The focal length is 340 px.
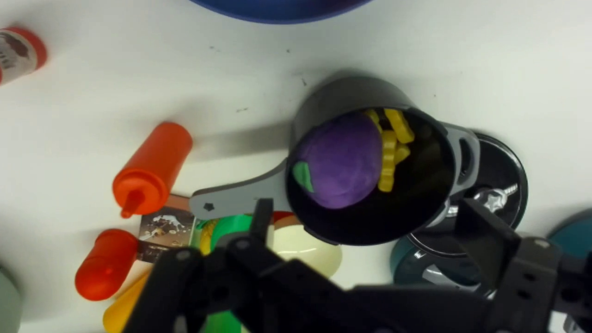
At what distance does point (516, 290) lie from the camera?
0.086 m

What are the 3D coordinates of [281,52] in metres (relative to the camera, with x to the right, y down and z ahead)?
(-0.012, -0.090, 0.268)

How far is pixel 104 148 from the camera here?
0.302 metres

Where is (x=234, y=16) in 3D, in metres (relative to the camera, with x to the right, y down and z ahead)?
(-0.041, -0.099, 0.221)

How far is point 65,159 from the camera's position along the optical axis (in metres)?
0.306

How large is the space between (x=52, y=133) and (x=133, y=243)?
12.5 centimetres

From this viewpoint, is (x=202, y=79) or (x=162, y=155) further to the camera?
(x=202, y=79)

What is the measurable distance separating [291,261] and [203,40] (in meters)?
0.217

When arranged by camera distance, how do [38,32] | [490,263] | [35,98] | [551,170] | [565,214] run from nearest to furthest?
[490,263] < [38,32] < [35,98] < [551,170] < [565,214]

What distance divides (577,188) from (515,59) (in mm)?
164

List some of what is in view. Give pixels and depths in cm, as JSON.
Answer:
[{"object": "purple eggplant", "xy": [344, 160], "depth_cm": 22.6}, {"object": "grey pot handle", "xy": [244, 197], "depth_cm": 24.1}]

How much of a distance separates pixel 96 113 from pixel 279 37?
16.7cm

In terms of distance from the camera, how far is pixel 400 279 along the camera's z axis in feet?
1.178

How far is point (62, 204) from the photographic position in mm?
329

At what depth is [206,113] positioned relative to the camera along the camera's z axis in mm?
290

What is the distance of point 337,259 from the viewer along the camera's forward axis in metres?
0.323

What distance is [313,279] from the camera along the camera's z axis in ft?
0.299
